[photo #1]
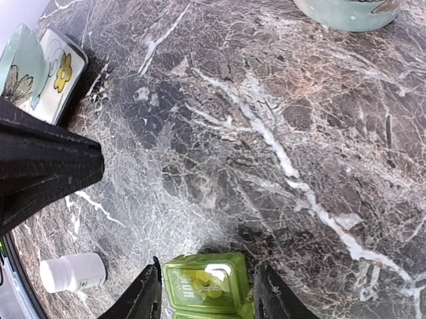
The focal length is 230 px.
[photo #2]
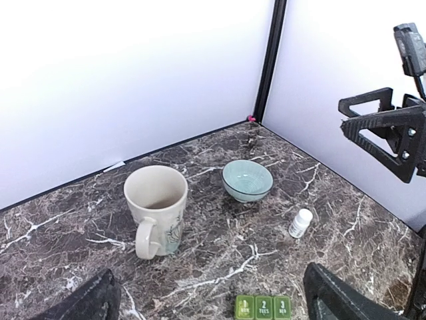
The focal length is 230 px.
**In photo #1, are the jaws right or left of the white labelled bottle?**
Right

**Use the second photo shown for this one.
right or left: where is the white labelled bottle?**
Right

